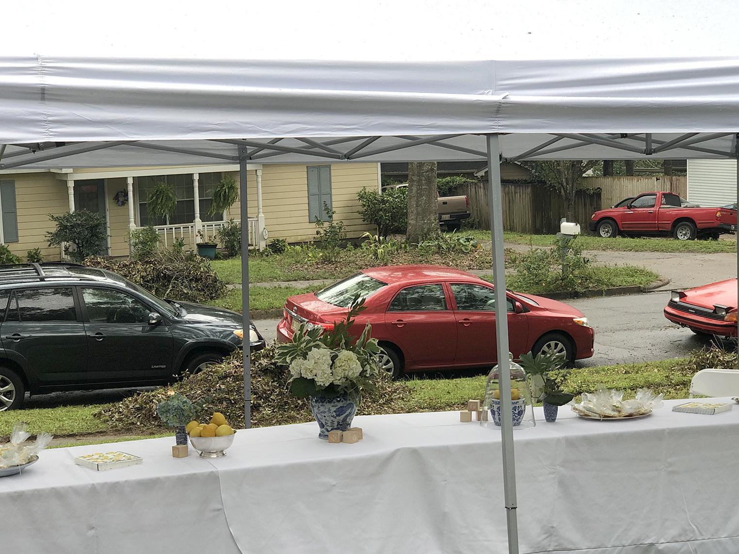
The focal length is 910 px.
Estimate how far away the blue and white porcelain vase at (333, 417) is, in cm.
502.7
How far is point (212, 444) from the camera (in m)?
4.715
